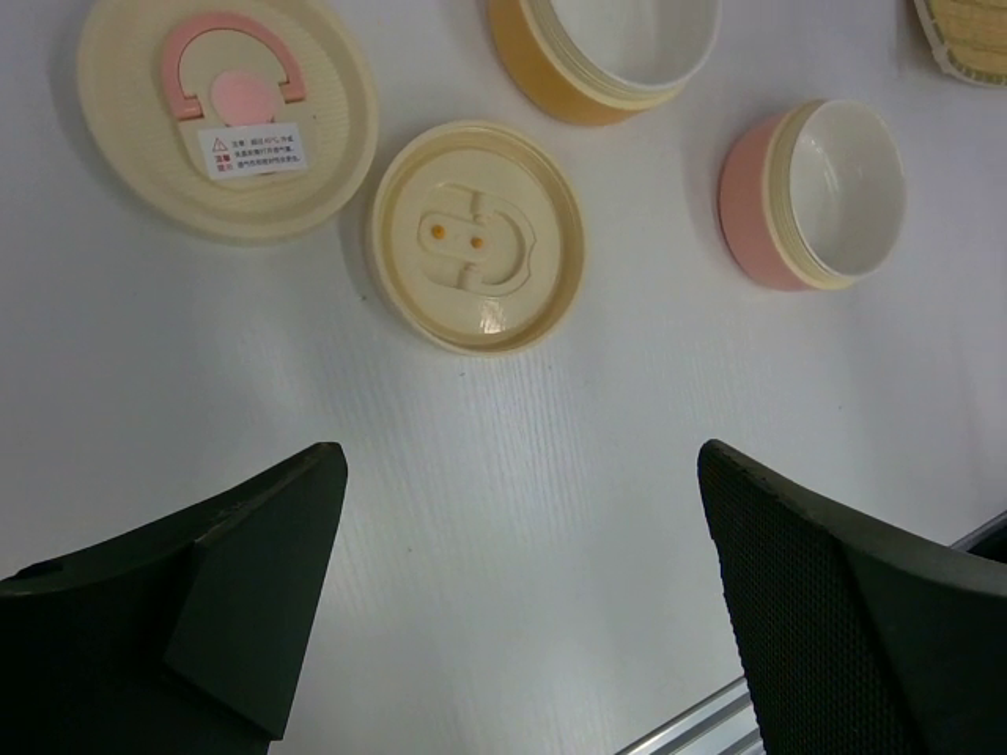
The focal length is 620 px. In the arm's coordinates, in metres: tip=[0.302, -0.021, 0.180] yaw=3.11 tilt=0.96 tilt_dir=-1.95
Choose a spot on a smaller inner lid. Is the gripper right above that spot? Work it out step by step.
Smaller inner lid: pixel (477, 238)
Spot straight below the gripper: (371, 421)
Gap right in the picture ≈ 0.051 m
Gap up in the picture ≈ 0.092 m
Picture right, in the arm's axes = (cos(yaw), sin(yaw)) = (cos(3.11), sin(3.11)) = (-1.000, 0.032)
Picture up, in the arm's axes = (-sin(yaw), cos(yaw)) = (-0.032, -1.000)
Move = gap right × picture right + gap up × picture up = 0.051 × (-1.000, 0.032) + 0.092 × (-0.032, -1.000) = (-0.054, -0.090) m
Goal = tip + move = (0.302, -0.021) + (-0.054, -0.090) = (0.248, -0.111) m
Distance to move = √((-0.054)² + (-0.090)²) = 0.105 m
Lined up (within 0.02 m)? 0.105 ≥ 0.02, so no
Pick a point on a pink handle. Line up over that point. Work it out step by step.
Pink handle: pixel (175, 66)
Spot straight below the gripper: (371, 421)
Gap right in the picture ≈ -0.084 m
Gap up in the picture ≈ 0.143 m
Picture right, in the arm's axes = (cos(yaw), sin(yaw)) = (cos(3.11), sin(3.11)) = (-1.000, 0.032)
Picture up, in the arm's axes = (-sin(yaw), cos(yaw)) = (-0.032, -1.000)
Move = gap right × picture right + gap up × picture up = -0.084 × (-1.000, 0.032) + 0.143 × (-0.032, -1.000) = (0.079, -0.146) m
Goal = tip + move = (0.302, -0.021) + (0.079, -0.146) = (0.381, -0.167) m
Distance to move = √(0.079² + (-0.146)²) = 0.166 m
Lined up before moving (within 0.02 m)? 0.166 ≥ 0.02, so no
